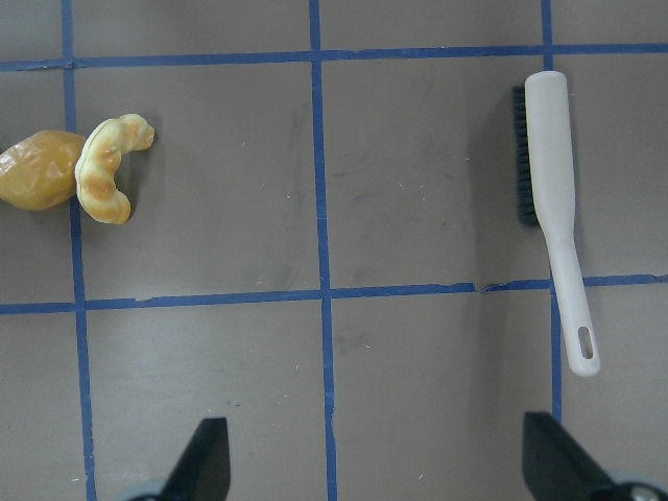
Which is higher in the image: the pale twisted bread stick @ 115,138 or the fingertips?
The pale twisted bread stick @ 115,138 is higher in the image.
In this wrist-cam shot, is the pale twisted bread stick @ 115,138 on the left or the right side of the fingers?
The pale twisted bread stick @ 115,138 lies to the gripper's left.
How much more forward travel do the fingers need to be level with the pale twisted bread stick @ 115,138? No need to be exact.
The approach-axis offset between the TCP and the pale twisted bread stick @ 115,138 is 28 centimeters.
